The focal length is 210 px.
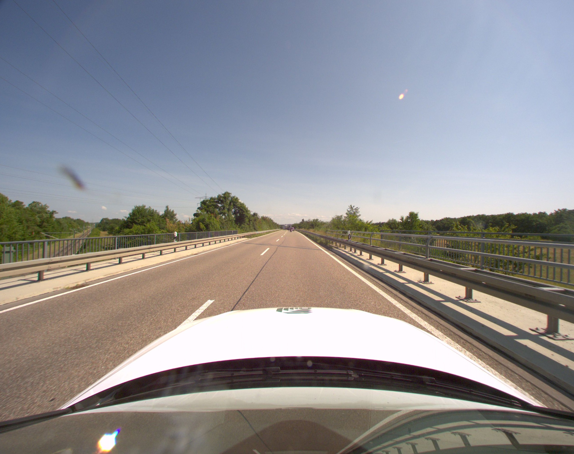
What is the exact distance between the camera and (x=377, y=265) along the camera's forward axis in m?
7.97

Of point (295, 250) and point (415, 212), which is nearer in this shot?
point (295, 250)

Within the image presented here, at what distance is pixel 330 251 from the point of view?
13.3 m

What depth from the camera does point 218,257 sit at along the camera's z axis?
11.3 metres

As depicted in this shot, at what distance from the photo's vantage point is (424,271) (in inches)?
198

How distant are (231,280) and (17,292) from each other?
4.84 metres

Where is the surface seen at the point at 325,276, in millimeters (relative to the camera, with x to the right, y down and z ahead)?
(1065, 1563, 6645)

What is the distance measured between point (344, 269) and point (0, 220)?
83843mm

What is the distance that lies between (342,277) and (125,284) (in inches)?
244

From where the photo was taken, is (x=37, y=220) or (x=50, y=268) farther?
(x=37, y=220)

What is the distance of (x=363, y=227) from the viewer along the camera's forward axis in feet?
100

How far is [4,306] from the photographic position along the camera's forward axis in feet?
14.4

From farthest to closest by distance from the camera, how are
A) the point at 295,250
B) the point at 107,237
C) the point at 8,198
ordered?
the point at 8,198
the point at 295,250
the point at 107,237

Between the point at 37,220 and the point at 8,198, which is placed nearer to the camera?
the point at 8,198

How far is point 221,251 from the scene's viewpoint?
14456mm

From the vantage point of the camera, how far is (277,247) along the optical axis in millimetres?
17022

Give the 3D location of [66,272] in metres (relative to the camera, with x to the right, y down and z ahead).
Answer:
(-7.21, 1.50, 6.90)

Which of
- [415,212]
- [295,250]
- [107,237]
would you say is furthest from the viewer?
[415,212]

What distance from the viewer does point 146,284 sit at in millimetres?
5883

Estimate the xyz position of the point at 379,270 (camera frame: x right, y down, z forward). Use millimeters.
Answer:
(2911, 1450, 7108)

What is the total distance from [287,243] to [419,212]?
40.5m

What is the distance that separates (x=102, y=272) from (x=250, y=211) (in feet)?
137

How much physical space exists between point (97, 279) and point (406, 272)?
9456mm
